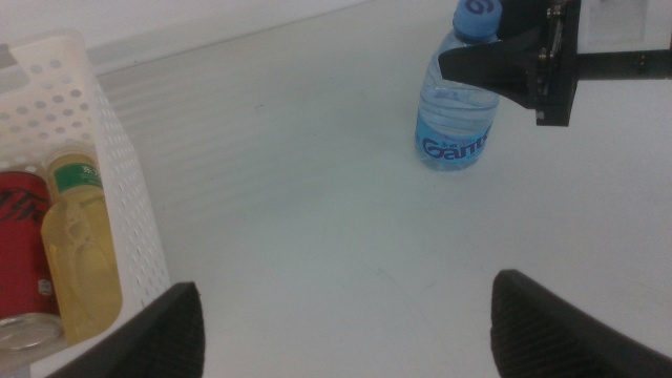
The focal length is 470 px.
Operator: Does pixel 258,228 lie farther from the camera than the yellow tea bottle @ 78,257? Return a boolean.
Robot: True
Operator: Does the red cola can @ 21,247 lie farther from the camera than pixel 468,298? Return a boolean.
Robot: False
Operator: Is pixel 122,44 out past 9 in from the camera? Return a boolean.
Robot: True
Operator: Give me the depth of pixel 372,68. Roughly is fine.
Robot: 0.57 m.
